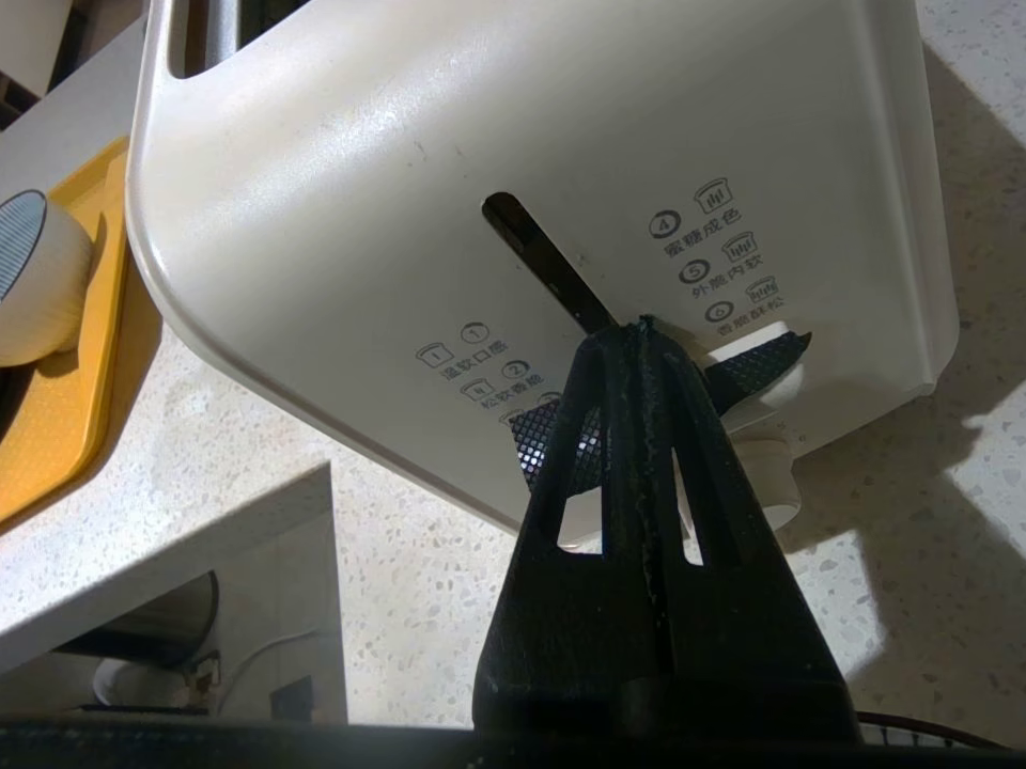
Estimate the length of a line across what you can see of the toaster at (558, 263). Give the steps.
True size: about 13.8 cm
Edges: (138, 263), (948, 263)
Size in the image = 948 - 138 = 810 px
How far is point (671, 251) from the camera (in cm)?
10.9
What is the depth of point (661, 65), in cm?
8.5
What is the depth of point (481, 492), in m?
0.159
